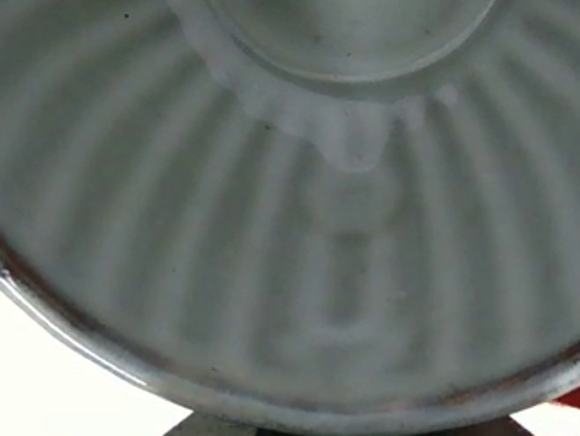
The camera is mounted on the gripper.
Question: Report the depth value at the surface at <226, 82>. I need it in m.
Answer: about 0.134 m

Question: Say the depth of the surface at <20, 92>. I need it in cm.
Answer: about 10.0 cm

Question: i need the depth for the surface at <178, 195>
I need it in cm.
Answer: about 11.6 cm

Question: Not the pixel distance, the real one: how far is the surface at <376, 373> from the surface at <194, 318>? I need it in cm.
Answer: about 2.5 cm

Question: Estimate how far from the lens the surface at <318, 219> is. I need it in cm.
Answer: about 12.2 cm

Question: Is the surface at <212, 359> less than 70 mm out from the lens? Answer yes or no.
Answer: no

